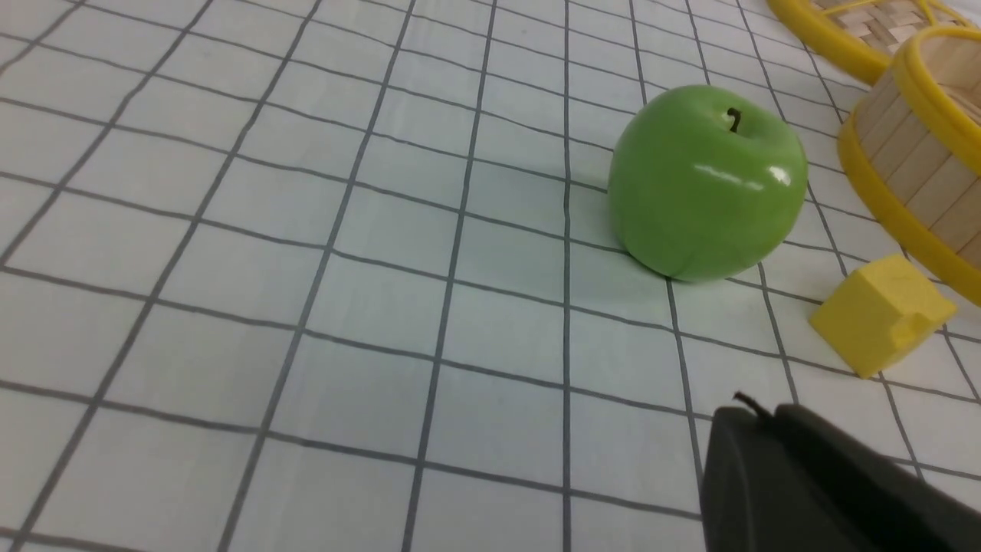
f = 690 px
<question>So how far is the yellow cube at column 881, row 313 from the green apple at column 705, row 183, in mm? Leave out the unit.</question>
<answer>96</answer>
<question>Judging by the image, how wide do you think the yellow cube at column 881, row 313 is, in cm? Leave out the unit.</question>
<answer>4.8</answer>
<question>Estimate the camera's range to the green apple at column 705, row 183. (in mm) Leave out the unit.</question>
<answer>263</answer>
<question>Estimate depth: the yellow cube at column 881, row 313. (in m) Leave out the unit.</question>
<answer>0.286</answer>
